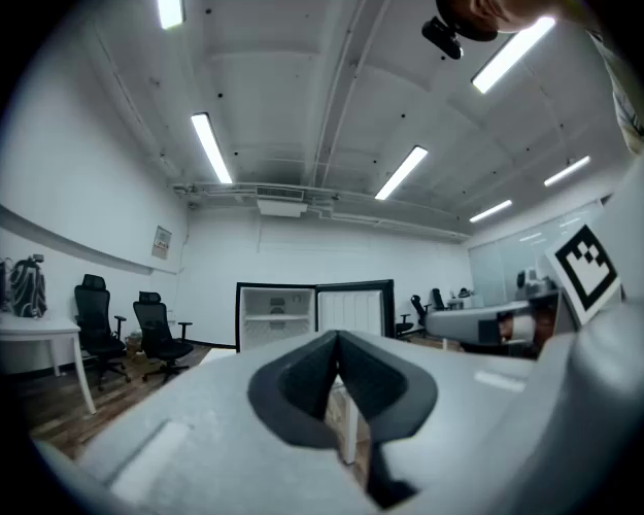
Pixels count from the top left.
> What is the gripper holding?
Nothing
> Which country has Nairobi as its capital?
Nairobi is the capital of Kenya.
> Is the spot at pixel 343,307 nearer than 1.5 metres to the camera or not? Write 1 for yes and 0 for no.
1
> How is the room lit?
Brightly, by ceiling strip lights
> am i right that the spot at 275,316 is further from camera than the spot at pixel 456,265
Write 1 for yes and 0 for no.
0
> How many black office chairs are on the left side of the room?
Two chairs
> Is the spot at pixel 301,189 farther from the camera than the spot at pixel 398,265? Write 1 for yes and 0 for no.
0
